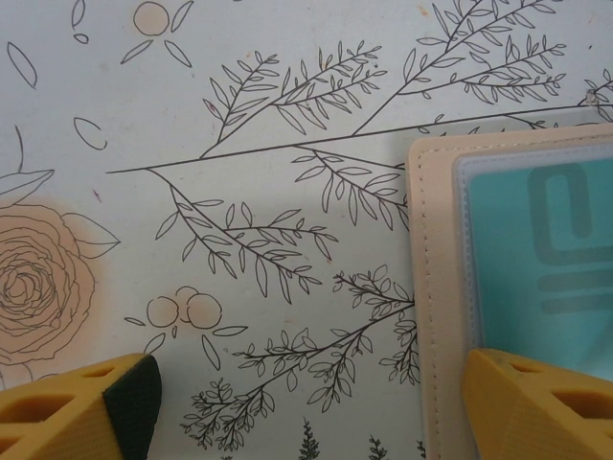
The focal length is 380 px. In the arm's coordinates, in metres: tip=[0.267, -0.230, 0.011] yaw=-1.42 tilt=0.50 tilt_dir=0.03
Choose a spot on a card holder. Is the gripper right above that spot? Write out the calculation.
Card holder: at (511, 210)
Spot straight below the gripper: (309, 364)
Offset right in the image ≈ 0.051 m
Offset up in the image ≈ 0.039 m
Image right, in the arm's axes = (cos(yaw), sin(yaw)) = (cos(-1.42), sin(-1.42)) = (0.150, -0.989)
Image up, in the arm's axes = (-sin(yaw), cos(yaw)) = (0.989, 0.150)
Move = offset right × image right + offset up × image up = 0.051 × (0.150, -0.989) + 0.039 × (0.989, 0.150) = (0.046, -0.045) m
Target = tip + move = (0.267, -0.230) + (0.046, -0.045) = (0.313, -0.275) m
Distance to move = √(0.046² + (-0.045)²) = 0.064 m
Lined up (within 0.02 m)? 0.064 ≥ 0.02, so no
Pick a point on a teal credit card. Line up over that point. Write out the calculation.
Teal credit card: at (539, 225)
Spot straight below the gripper: (309, 364)
Offset right in the image ≈ 0.058 m
Offset up in the image ≈ 0.035 m
Image right, in the arm's axes = (cos(yaw), sin(yaw)) = (cos(-1.42), sin(-1.42)) = (0.150, -0.989)
Image up, in the arm's axes = (-sin(yaw), cos(yaw)) = (0.989, 0.150)
Move = offset right × image right + offset up × image up = 0.058 × (0.150, -0.989) + 0.035 × (0.989, 0.150) = (0.043, -0.052) m
Target = tip + move = (0.267, -0.230) + (0.043, -0.052) = (0.310, -0.282) m
Distance to move = √(0.043² + (-0.052)²) = 0.067 m
Lined up before the move (within 0.02 m)? 0.067 ≥ 0.02, so no
